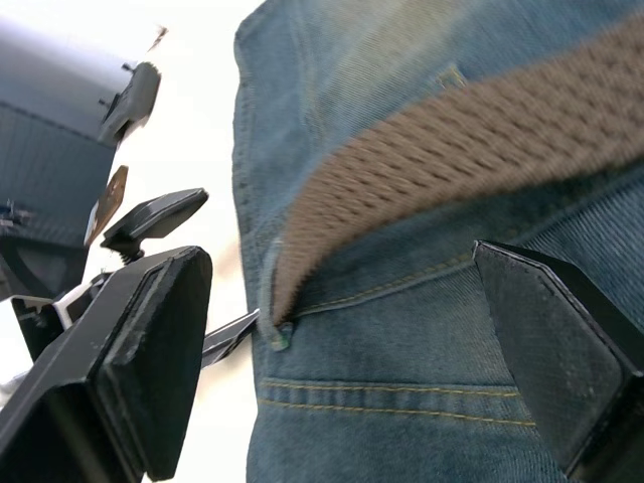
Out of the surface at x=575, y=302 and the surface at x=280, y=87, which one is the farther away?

The surface at x=280, y=87

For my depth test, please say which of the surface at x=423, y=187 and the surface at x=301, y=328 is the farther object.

The surface at x=301, y=328

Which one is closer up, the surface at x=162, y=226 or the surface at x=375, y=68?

The surface at x=375, y=68

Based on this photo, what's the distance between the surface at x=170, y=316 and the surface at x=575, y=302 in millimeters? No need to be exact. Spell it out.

Sixty-nine millimetres

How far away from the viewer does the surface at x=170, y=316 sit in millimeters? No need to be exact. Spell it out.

Sixty-nine millimetres

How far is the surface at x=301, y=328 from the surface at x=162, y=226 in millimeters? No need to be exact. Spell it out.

One hundred twenty millimetres

